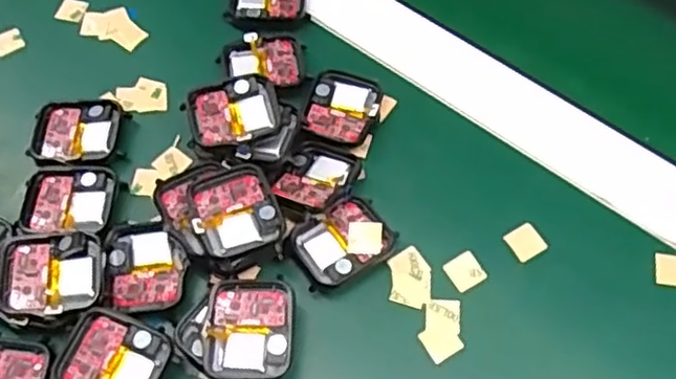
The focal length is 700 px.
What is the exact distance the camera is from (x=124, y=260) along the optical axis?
0.330 metres

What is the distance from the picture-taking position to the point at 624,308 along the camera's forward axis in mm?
319

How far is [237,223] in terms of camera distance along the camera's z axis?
0.318 metres

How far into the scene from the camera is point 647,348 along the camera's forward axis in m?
0.312

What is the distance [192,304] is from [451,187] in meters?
0.137

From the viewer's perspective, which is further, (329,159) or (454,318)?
(329,159)

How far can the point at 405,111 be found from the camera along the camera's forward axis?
372mm

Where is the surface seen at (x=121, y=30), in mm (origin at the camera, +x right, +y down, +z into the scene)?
(-123, -90, 402)

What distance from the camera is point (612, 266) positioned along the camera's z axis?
328 millimetres

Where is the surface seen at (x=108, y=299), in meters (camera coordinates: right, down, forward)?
(-0.103, 0.049, 0.319)

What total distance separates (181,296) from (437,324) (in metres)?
0.116

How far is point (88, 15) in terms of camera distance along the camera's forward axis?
0.410 m

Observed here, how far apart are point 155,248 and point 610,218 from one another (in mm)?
220

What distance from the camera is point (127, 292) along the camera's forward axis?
1.058 ft

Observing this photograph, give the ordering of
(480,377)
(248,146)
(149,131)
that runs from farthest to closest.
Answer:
1. (149,131)
2. (248,146)
3. (480,377)

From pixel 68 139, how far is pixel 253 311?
137 mm

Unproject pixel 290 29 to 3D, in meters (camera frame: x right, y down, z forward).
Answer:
(-0.026, -0.089, 0.393)

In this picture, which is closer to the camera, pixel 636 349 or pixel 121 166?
pixel 636 349

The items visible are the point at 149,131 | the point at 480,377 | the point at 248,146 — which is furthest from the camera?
the point at 149,131

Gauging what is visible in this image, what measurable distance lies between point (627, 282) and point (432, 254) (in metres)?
0.091

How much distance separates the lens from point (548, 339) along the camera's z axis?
12.34 inches

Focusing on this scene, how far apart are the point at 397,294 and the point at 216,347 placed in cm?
8.4
